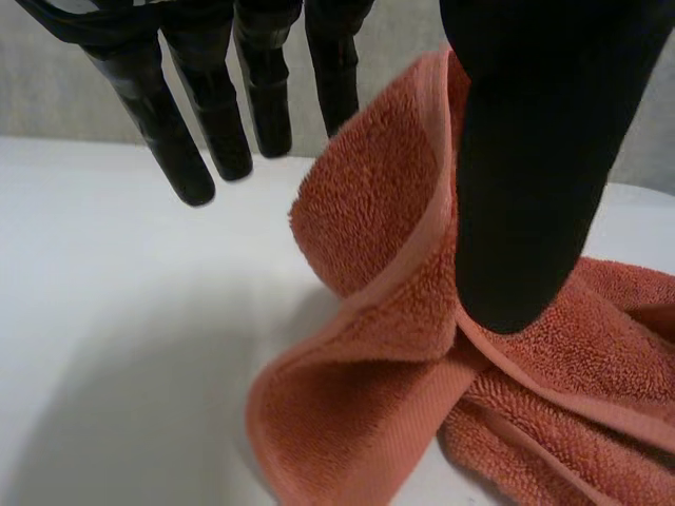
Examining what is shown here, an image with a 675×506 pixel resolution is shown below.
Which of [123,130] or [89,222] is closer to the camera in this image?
[89,222]

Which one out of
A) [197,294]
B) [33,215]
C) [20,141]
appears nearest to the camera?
[197,294]

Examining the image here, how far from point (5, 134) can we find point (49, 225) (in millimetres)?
378

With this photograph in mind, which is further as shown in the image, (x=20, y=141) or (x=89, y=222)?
(x=20, y=141)

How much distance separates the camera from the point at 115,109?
606mm

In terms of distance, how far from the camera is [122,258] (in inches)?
11.96

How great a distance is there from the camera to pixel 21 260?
0.283 meters

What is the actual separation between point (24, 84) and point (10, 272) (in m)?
0.450

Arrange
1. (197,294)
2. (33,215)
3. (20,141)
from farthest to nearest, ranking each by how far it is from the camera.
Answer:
(20,141), (33,215), (197,294)

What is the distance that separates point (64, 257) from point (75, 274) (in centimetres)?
2.6

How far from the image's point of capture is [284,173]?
1.905ft

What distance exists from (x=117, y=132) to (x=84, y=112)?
0.049 m

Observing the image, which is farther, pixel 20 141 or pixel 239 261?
pixel 20 141

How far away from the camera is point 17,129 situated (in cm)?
59.2

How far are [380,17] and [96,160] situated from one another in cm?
45.5

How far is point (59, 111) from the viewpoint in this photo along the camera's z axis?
593mm

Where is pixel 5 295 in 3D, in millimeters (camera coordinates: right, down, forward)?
(-201, 24, 248)

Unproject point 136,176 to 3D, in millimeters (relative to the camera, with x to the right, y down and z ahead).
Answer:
(-239, -95, 487)

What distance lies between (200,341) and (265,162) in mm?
414

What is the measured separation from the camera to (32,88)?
57.4 cm

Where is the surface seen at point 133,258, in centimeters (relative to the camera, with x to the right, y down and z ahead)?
(-15.2, 0.2, 30.6)

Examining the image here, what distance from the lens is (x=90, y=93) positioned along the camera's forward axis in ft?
1.938

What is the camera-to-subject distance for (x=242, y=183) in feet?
1.657
